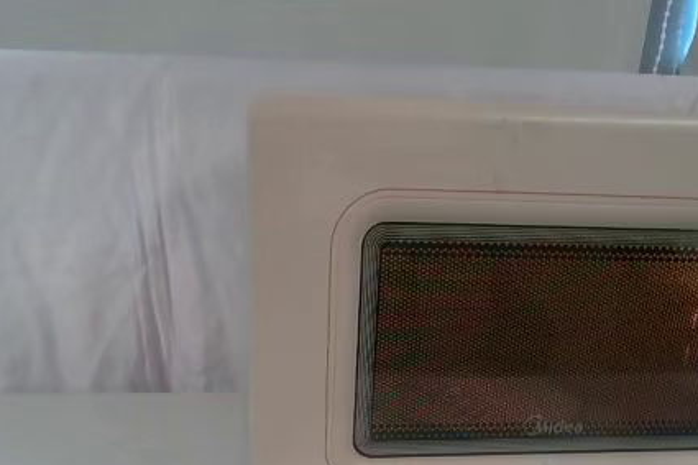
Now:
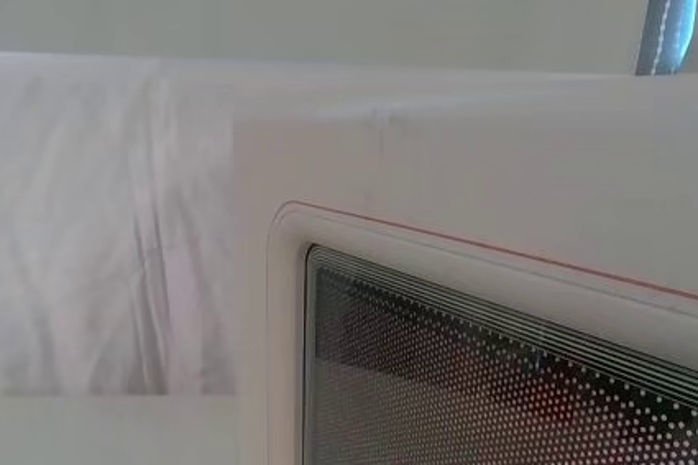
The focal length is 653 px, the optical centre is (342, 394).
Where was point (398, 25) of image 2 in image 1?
[400, 23]
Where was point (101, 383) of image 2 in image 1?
[103, 381]
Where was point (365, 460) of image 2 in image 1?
moved
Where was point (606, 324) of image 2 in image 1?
moved
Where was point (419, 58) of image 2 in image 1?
[422, 56]
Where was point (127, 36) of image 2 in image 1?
[129, 34]
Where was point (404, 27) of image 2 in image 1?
[407, 25]
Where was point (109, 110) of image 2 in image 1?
[112, 108]
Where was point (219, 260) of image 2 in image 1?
[222, 258]
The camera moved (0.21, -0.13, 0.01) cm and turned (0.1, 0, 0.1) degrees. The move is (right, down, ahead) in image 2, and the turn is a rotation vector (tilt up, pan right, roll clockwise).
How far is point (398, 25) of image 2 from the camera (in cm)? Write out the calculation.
Same point in image 1: (400, 23)
Lens distortion: small
Corrected for the turn = (400, 23) rotated by (-0.1, 0, -0.1) degrees = (399, 24)
Disparity in x = 399 - 398 = 1 px, too small to triangulate
Depth: about 82.2 cm
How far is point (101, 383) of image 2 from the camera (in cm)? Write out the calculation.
Same point in image 1: (103, 381)
Lens distortion: small
Corrected for the turn = (103, 381) rotated by (-0.1, 0, -0.1) degrees = (103, 383)
Disparity in x = 103 - 101 = 2 px, too small to triangulate
Depth: about 68.7 cm
